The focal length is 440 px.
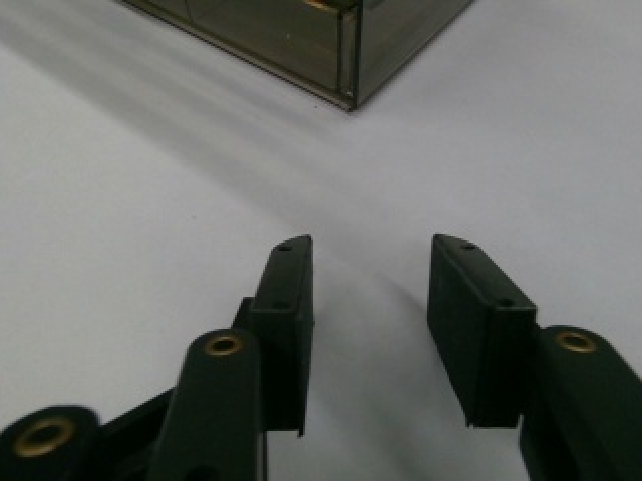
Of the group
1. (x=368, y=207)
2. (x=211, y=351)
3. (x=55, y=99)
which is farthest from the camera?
(x=55, y=99)

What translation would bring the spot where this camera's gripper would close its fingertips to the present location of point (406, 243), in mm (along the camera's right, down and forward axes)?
(12, -6, 11)

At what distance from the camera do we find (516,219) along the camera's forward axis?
0.416ft

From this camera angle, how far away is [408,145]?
0.469 feet

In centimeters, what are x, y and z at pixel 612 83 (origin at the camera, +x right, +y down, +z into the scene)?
(10.9, -5.9, 15.8)

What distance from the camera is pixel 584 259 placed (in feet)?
0.392

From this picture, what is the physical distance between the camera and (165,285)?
118mm

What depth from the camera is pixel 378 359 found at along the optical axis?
0.106m

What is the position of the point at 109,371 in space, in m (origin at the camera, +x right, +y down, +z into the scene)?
(-0.051, 0.032, 0.106)

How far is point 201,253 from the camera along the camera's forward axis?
0.403 feet

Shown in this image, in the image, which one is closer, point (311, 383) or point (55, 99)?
point (311, 383)

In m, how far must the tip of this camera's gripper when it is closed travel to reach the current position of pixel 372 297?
0.009

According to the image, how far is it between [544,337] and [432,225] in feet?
0.212

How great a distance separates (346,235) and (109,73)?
114 mm

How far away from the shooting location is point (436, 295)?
0.090 metres

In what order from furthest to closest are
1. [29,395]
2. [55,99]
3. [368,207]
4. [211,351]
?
[55,99] → [368,207] → [29,395] → [211,351]

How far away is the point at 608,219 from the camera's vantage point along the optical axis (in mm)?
126

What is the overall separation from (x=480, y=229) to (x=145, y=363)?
3.80 inches

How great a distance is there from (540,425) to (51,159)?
154 mm

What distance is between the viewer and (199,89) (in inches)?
6.30

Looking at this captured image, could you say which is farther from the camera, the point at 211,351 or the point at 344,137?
the point at 344,137

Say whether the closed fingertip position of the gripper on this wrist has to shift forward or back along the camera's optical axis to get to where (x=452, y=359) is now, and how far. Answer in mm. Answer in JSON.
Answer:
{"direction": "back", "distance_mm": 32}

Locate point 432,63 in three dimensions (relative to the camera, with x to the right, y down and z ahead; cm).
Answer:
(4.3, -6.8, 16.6)

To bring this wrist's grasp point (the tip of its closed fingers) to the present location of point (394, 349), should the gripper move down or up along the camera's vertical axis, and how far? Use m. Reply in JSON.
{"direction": "down", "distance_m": 0.021}

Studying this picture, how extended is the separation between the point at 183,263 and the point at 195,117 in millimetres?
58

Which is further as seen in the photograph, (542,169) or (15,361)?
(542,169)

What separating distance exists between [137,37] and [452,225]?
5.78 inches
